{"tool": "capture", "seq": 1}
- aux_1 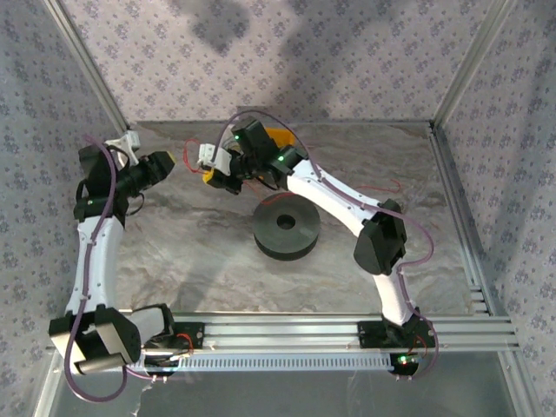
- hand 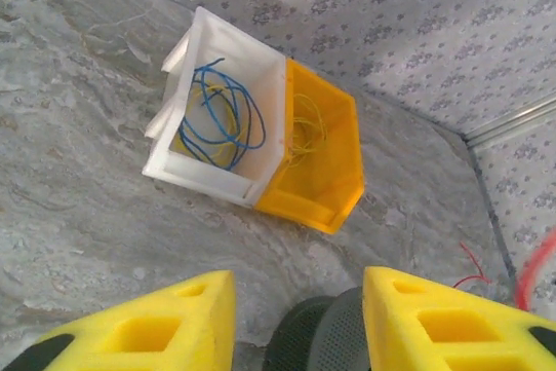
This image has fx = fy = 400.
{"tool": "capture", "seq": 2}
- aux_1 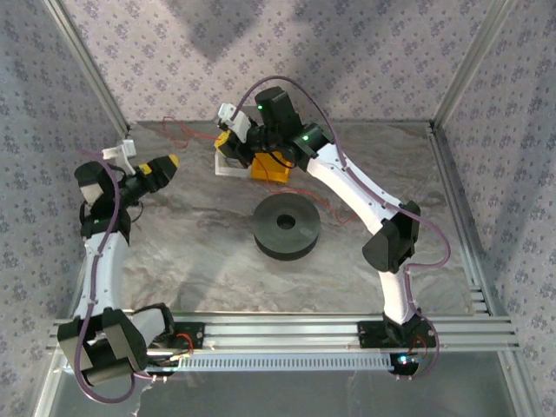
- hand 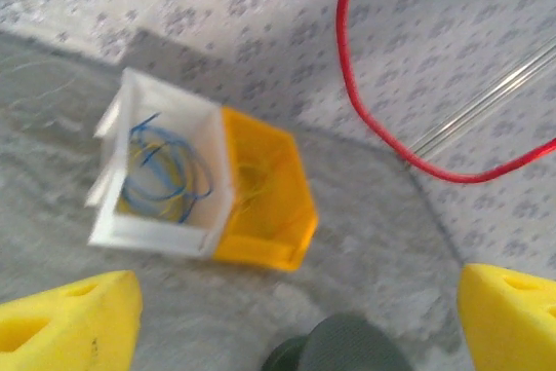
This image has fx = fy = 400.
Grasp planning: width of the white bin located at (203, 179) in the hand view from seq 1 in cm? 13.5
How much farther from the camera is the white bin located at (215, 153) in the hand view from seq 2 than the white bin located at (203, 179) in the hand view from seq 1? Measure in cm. 6.3
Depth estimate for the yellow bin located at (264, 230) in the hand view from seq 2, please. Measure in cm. 52.6
